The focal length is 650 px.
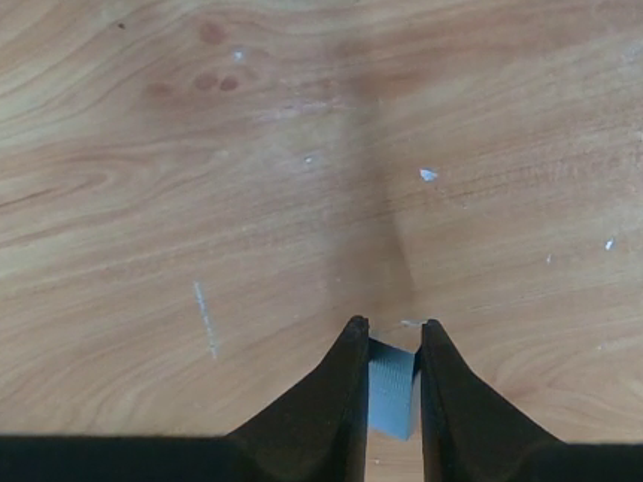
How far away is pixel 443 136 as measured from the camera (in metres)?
0.148

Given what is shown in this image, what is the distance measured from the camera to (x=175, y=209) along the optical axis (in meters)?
0.167

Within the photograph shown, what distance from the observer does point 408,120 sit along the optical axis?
5.84 inches

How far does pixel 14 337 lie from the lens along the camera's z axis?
18.9 centimetres

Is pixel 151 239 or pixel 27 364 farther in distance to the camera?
pixel 27 364

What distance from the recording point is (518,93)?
14.2 centimetres

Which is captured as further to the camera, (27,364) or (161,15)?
(27,364)

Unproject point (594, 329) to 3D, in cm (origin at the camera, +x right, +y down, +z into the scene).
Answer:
(7.1, 2.3, 15.9)

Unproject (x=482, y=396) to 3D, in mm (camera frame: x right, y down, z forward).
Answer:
(25, 24, 95)

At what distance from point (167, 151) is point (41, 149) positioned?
3.2 centimetres

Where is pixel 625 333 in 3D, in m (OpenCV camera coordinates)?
(0.079, 0.024, 0.158)

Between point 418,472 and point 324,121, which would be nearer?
point 324,121

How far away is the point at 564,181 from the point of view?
0.482 ft

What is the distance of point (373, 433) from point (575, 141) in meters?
0.097

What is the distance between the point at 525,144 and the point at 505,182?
1.0 cm

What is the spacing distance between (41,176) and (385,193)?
8.6cm

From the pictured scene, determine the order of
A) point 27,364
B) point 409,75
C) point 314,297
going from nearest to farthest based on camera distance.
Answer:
point 409,75 → point 314,297 → point 27,364

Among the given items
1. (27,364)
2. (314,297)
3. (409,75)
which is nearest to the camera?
(409,75)

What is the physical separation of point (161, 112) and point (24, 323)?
0.244ft

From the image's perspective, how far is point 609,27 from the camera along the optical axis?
0.133 m

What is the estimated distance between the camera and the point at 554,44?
0.137 m

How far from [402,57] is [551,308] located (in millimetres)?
73

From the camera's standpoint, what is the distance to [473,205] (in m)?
0.153
